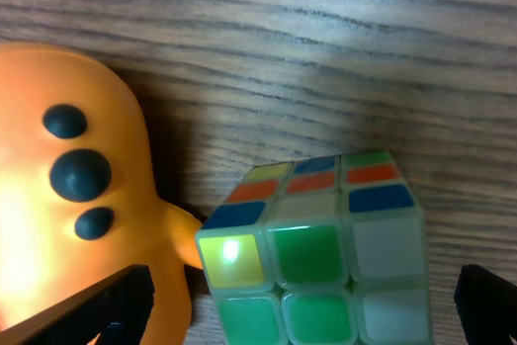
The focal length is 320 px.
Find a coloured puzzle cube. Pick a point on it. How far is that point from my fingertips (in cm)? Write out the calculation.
Where the fingertips would meet: at (299, 283), depth: about 9.5 cm
Coloured puzzle cube: at (312, 244), depth: about 7.6 cm
Ahead = object depth - fingertip depth = 7.6 - 9.5 = -1.9 cm
Right of the fingertips: about 0.3 cm
Down from the fingertips: about -1.6 cm
Straight-line distance = sqrt(ahead^2 + right^2 + down^2) = sqrt((-1.9)^2 + 0.3^2 + (-1.6)^2) = 2.5 cm
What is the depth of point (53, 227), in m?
0.083
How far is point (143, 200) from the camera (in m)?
0.106
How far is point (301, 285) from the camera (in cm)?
8.0
